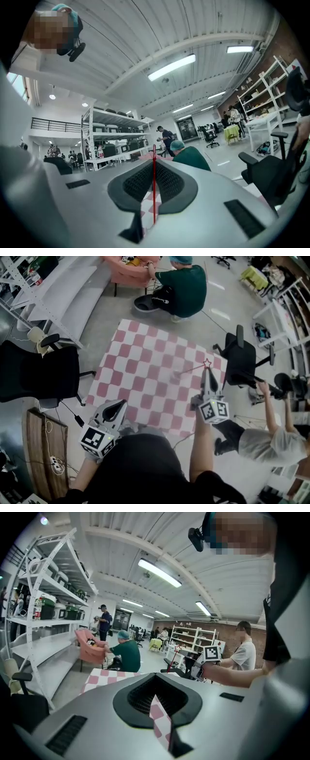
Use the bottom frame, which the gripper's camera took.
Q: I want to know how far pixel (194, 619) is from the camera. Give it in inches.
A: Roughly 174.1 in.
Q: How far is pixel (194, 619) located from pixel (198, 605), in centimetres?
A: ~225.3 cm
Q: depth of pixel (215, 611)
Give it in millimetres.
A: Approximately 2597 mm.
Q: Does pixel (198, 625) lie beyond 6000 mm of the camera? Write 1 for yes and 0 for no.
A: 0
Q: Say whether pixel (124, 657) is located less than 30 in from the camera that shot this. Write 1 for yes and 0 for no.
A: 0
